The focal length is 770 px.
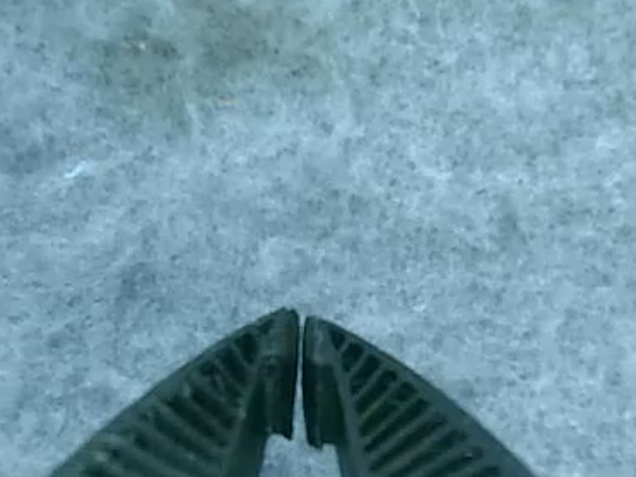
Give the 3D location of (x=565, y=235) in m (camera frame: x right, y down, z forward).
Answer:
(0.044, -0.001, 0.134)

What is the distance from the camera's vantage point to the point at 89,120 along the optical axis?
0.15m

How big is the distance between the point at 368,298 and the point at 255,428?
4.0 centimetres

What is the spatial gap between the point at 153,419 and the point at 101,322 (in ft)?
0.16

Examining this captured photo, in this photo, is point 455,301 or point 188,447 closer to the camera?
point 188,447

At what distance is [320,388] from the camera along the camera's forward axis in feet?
0.36

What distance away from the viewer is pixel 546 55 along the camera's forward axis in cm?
13.8

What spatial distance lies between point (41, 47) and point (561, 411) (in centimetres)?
11.8

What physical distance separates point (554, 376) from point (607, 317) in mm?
14

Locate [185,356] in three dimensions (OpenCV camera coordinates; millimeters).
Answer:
(-24, 21, 142)

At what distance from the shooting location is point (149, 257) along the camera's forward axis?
0.472 feet

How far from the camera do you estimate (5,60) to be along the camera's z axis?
15.1 centimetres

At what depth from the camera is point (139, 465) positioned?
92 millimetres

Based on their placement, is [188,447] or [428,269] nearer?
[188,447]

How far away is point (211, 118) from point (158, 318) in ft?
0.12

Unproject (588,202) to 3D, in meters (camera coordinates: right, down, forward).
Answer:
(0.048, -0.006, 0.134)

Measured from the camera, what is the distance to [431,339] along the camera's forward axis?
136mm

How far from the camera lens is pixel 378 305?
137mm

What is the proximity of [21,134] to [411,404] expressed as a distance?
0.09 meters

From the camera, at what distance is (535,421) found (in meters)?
0.13
